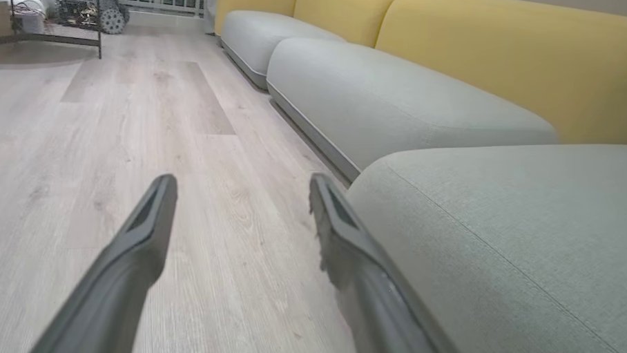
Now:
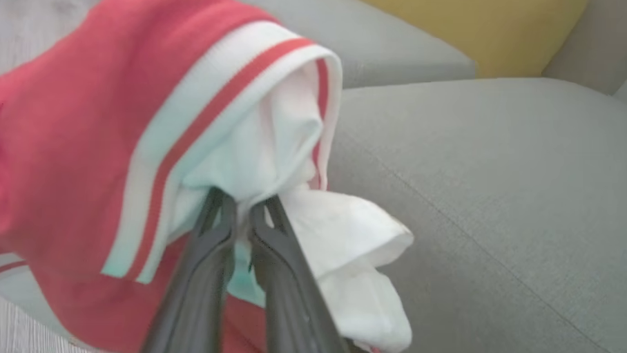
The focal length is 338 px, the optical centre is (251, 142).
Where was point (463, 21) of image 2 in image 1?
[542, 88]
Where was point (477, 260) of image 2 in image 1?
[550, 310]
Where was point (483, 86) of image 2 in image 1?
[563, 151]
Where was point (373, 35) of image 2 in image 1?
[444, 101]
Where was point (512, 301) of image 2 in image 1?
out of view
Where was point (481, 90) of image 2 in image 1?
[561, 154]
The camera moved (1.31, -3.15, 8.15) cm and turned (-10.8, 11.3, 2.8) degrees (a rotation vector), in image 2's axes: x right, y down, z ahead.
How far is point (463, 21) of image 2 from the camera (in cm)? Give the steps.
Match in image 1: (542, 88)
Lens distortion: too large to triangulate
Depth by eye ~ 109.5 cm
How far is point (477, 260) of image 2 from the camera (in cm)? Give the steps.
Match in image 1: (550, 310)
Lens distortion: too large to triangulate
Depth by eye ~ 35.8 cm
